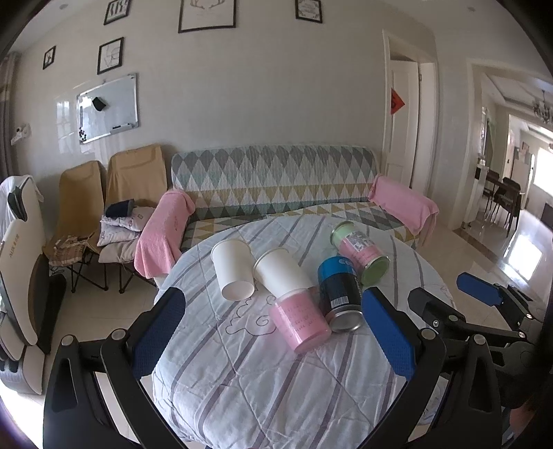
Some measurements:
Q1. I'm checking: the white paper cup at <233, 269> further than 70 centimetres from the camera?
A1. no

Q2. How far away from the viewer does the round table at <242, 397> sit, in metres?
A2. around 0.185 metres

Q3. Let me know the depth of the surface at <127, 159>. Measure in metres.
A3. around 1.229 metres

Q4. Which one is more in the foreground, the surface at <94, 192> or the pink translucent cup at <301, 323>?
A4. the pink translucent cup at <301, 323>

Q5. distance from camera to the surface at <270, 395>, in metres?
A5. around 0.188 metres

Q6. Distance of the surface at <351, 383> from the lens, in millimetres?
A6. around 194 millimetres

